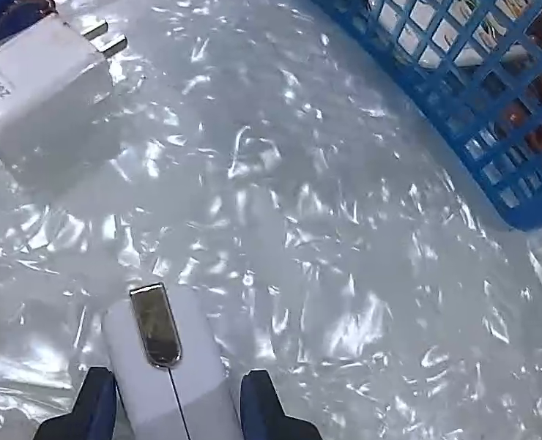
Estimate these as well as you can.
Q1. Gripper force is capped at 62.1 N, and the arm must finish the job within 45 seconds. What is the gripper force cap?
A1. 62.1 N

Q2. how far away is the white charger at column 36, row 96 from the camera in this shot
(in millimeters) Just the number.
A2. 125

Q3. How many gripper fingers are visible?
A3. Two gripper fingers

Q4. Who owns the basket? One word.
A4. Unknown

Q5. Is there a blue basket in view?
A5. Yes, a blue basket is at the top right.

